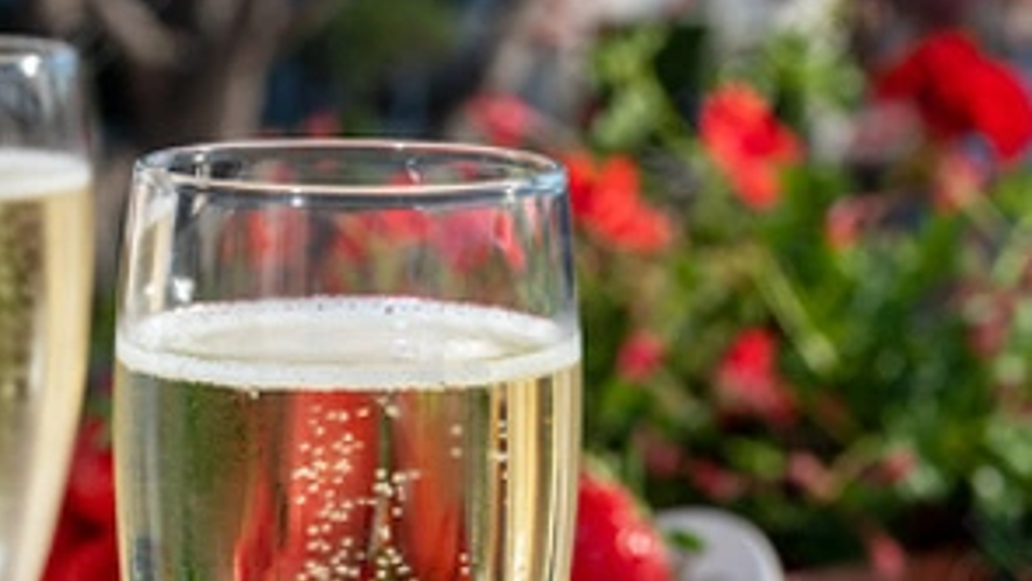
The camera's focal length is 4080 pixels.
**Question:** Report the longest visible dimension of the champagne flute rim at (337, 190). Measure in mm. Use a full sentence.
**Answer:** The maximum extent of the champagne flute rim at (337, 190) is roughly 59 millimeters.

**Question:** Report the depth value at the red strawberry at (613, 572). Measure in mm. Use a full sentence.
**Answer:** The range from the camera to the red strawberry at (613, 572) is 796 millimeters.

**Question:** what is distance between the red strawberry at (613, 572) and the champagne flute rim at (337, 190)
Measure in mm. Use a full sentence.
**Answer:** A straight line from the red strawberry at (613, 572) to the champagne flute rim at (337, 190) would be 266 millimeters long.

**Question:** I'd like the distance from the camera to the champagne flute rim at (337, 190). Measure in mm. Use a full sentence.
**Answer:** The estimated depth of the champagne flute rim at (337, 190) from the camera is 541 millimeters.

